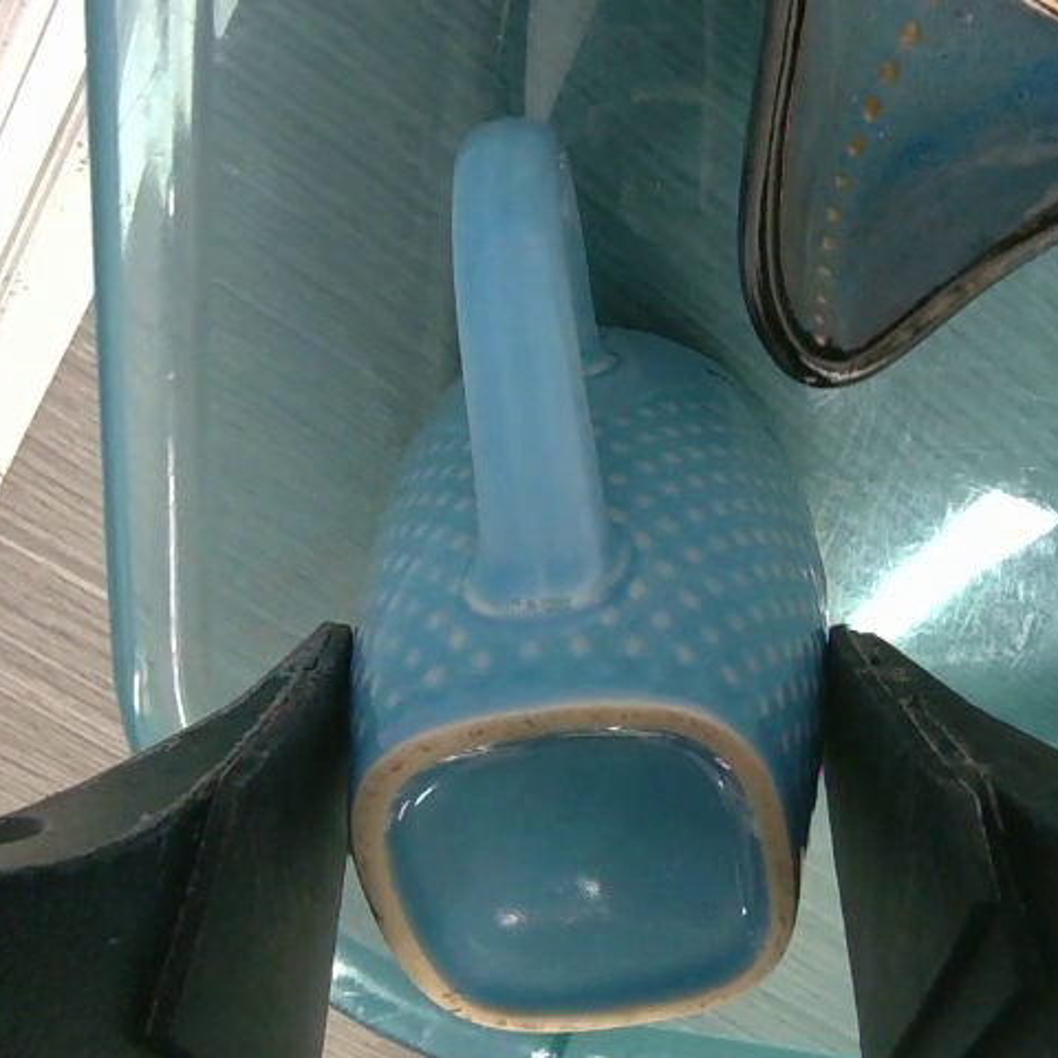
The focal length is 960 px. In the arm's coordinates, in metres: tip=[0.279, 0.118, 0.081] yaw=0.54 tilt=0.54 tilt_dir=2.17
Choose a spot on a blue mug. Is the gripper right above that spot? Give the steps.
Blue mug: at (594, 627)
Where the gripper would land: (610, 648)
Offset right in the image ≈ 0.000 m
Offset up in the image ≈ 0.022 m
Image right, in the arm's axes = (cos(yaw), sin(yaw)) = (cos(0.54), sin(0.54)) = (0.858, 0.514)
Image up, in the arm's axes = (-sin(yaw), cos(yaw)) = (-0.514, 0.858)
Move = offset right × image right + offset up × image up = 0.000 × (0.858, 0.514) + 0.022 × (-0.514, 0.858) = (-0.011, 0.019) m
New position = tip + move = (0.279, 0.118) + (-0.011, 0.019) = (0.268, 0.137) m
Length of the move = √((-0.011)² + 0.019²) = 0.022 m
Lined up (within 0.02 m)? 0.022 ≥ 0.02, so no
